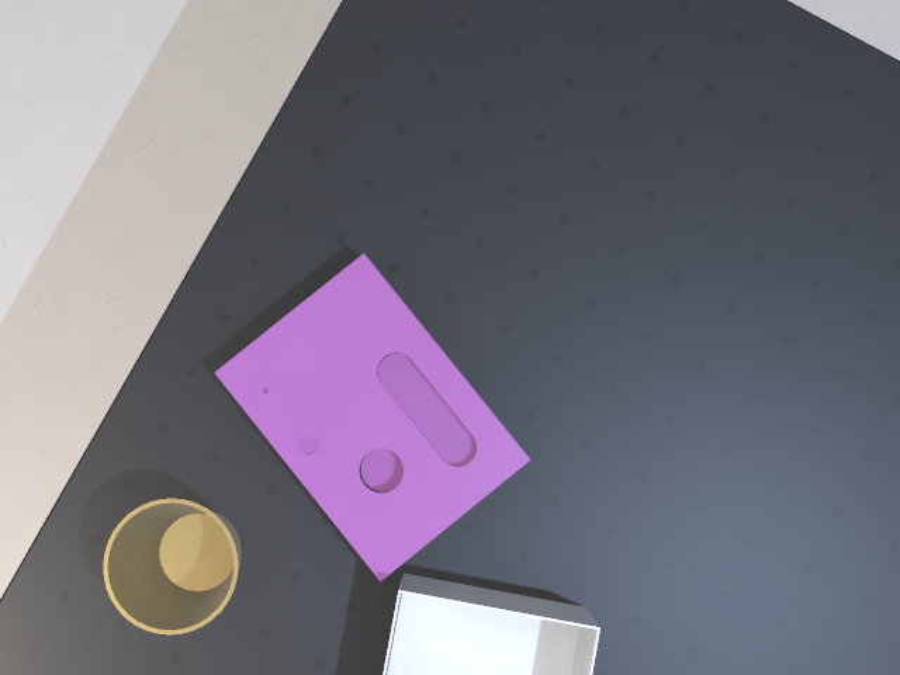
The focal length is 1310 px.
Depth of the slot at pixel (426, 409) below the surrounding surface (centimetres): 1.2
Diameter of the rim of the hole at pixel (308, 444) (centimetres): 1.3
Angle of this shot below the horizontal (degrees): 86
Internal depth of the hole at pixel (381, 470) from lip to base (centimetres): 2.2
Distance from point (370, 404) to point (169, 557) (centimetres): 19.3
